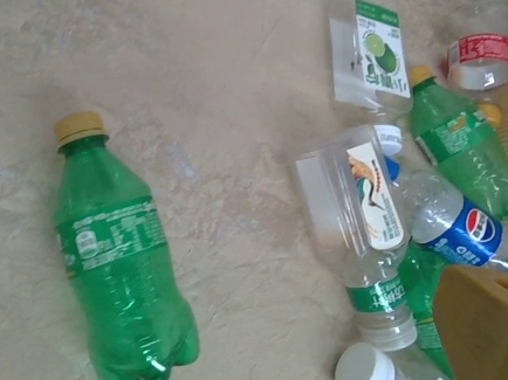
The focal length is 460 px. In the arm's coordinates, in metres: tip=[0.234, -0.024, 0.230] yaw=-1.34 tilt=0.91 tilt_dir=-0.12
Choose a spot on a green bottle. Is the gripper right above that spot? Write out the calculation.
Green bottle: pixel (142, 331)
Where the gripper would land: (57, 299)
Error right in the picture ≈ 0.039 m
Error up in the picture ≈ -0.016 m
Picture right, in the arm's axes = (cos(yaw), sin(yaw)) = (cos(-1.34), sin(-1.34)) = (0.229, -0.973)
Picture up, in the arm's axes = (-sin(yaw), cos(yaw)) = (0.973, 0.229)
Move = error right · picture right + error up · picture up = 0.039 · (0.229, -0.973) + (-0.016) · (0.973, 0.229) = (-0.007, -0.042) m
Goal = tip + move = (0.234, -0.024) + (-0.007, -0.042) = (0.227, -0.066) m
Length of the move = √((-0.007)² + (-0.042)²) = 0.043 m
Lined up (within 0.02 m)? 0.043 ≥ 0.02, so no
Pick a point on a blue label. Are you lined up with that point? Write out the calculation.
Blue label: pixel (473, 237)
Where the gripper would land: (57, 299)
Error right in the picture ≈ 0.311 m
Error up in the picture ≈ 0.048 m
Picture right, in the arm's axes = (cos(yaw), sin(yaw)) = (cos(-1.34), sin(-1.34)) = (0.229, -0.973)
Picture up, in the arm's axes = (-sin(yaw), cos(yaw)) = (0.973, 0.229)
Move = error right · picture right + error up · picture up = 0.311 · (0.229, -0.973) + 0.048 · (0.973, 0.229) = (0.118, -0.292) m
Goal = tip + move = (0.234, -0.024) + (0.118, -0.292) = (0.352, -0.316) m
Length of the move = √(0.118² + (-0.292)²) = 0.315 m
Lined up (within 0.02 m)? 0.315 ≥ 0.02, so no
